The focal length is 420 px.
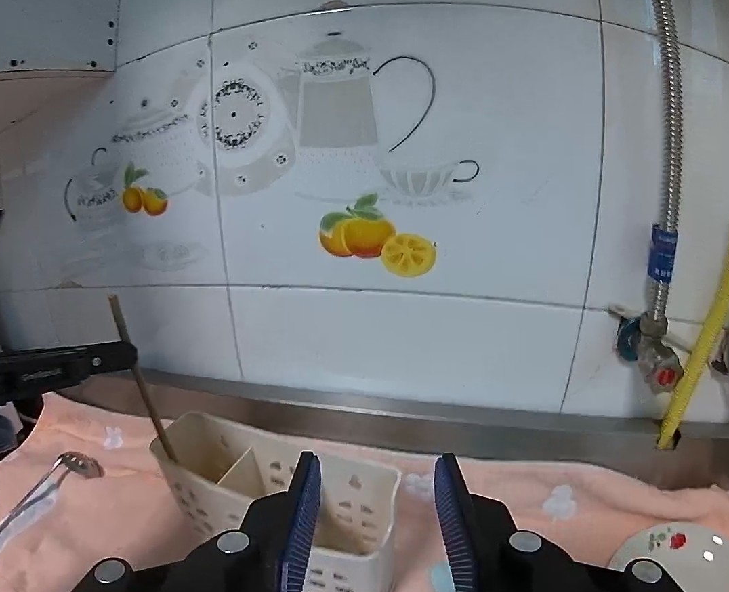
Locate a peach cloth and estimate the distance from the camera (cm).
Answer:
(612,510), 32.6 cm

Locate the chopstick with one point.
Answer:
(138, 374)

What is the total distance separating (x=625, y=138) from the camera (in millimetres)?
269

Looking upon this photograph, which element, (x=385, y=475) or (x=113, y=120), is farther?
(x=113, y=120)

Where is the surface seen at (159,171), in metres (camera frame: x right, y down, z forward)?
(-0.202, -0.130, 0.369)

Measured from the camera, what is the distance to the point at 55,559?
0.939 feet

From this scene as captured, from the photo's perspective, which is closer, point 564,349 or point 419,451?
point 564,349

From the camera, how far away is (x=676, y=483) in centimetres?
31.7

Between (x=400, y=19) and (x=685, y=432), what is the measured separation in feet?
1.50

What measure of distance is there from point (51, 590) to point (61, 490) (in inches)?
6.04

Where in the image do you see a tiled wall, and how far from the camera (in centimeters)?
(443, 341), 36.5 centimeters

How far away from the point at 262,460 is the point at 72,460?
30.4 cm

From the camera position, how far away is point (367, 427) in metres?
0.38

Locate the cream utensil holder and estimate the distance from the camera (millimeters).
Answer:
(221, 509), 258 millimeters

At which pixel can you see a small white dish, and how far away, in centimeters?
(694,578), 23.5 centimeters

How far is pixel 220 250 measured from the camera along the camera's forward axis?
0.39 meters

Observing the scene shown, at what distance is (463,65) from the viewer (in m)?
0.28

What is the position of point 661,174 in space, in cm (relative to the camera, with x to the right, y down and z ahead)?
(23.9, -11.0, 26.8)

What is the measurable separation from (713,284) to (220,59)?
480mm

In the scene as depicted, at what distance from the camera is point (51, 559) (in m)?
0.28

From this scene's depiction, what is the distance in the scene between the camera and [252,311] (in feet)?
1.31
